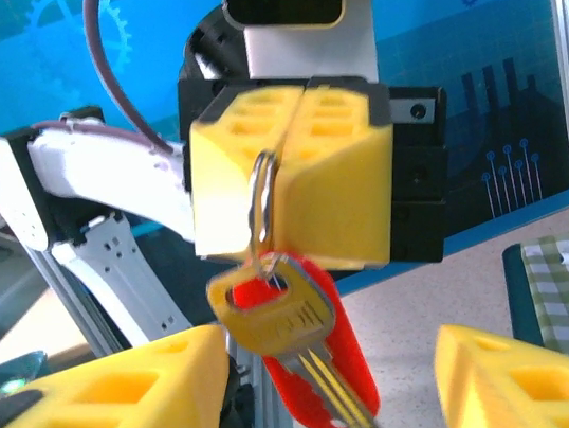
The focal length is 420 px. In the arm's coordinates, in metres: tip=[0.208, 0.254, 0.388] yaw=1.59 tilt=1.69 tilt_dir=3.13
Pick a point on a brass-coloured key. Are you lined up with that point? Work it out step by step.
Brass-coloured key: at (274, 311)
Where the gripper would land, going straight down: (330, 345)
Error right in the image ≈ -0.004 m
Error up in the image ≈ -0.014 m (measured in the arm's xy plane; from this camera angle, the point appears above the landing spot)
Image right, in the arm's axes = (cos(yaw), sin(yaw)) = (cos(1.59), sin(1.59)) = (-0.019, 1.000)
Image up, in the arm's axes = (-sin(yaw), cos(yaw)) = (-1.000, -0.019)
Move = error right * image right + error up * image up = -0.004 * (-0.019, 1.000) + (-0.014) * (-1.000, -0.019) = (0.014, -0.004) m
New position = tip + move = (0.208, 0.254) + (0.014, -0.004) = (0.222, 0.250) m
Length of the move = sqrt(0.014^2 + (-0.004)^2) = 0.015 m
Lined up (within 0.02 m)? 0.015 < 0.02, so yes
